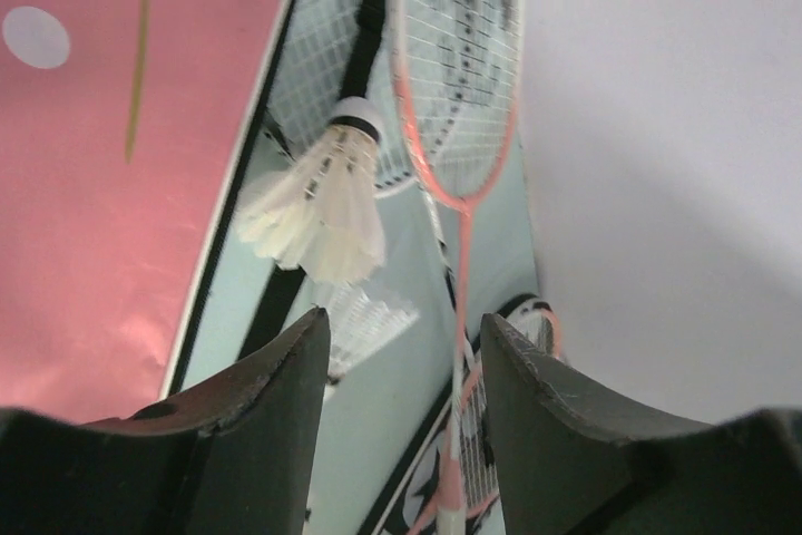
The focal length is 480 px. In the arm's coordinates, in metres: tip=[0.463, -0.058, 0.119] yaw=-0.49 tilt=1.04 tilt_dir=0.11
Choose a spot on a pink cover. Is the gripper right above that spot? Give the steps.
Pink cover: pixel (75, 225)
Where the gripper would land: (224, 264)
Offset right in the image: about -0.050 m
Offset up in the image: about 0.029 m
Image right, in the arm's axes = (cos(yaw), sin(yaw)) = (cos(-0.49), sin(-0.49)) = (0.882, -0.471)
Image up, in the arm's axes = (-sin(yaw), cos(yaw)) = (0.471, 0.882)
Move = offset right * image right + offset up * image up = -0.050 * (0.882, -0.471) + 0.029 * (0.471, 0.882) = (-0.030, 0.049) m
Goal = tip + move = (0.463, -0.058) + (-0.030, 0.049) = (0.433, -0.009) m
Distance to move = sqrt((-0.030)^2 + 0.049^2) = 0.057 m
Lined up (within 0.02 m)? 0.057 >= 0.02, so no
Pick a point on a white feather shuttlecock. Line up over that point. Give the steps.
White feather shuttlecock: pixel (373, 314)
Where the gripper would land: (224, 264)
Offset right in the image: about 0.063 m
Offset up in the image: about -0.042 m
Image right, in the arm's axes = (cos(yaw), sin(yaw)) = (cos(-0.49), sin(-0.49)) = (0.882, -0.471)
Image up, in the arm's axes = (-sin(yaw), cos(yaw)) = (0.471, 0.882)
Move = offset right * image right + offset up * image up = 0.063 * (0.882, -0.471) + (-0.042) * (0.471, 0.882) = (0.036, -0.067) m
Goal = tip + move = (0.463, -0.058) + (0.036, -0.067) = (0.499, -0.125) m
Distance to move = sqrt(0.036^2 + (-0.067)^2) = 0.076 m
Already lined up (within 0.02 m)? 0.076 >= 0.02, so no
